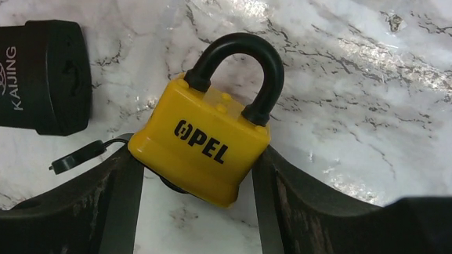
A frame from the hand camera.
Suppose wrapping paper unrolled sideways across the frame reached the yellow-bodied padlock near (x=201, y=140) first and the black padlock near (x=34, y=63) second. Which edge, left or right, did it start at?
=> right
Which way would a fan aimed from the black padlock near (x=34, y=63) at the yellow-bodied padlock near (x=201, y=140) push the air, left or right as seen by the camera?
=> right
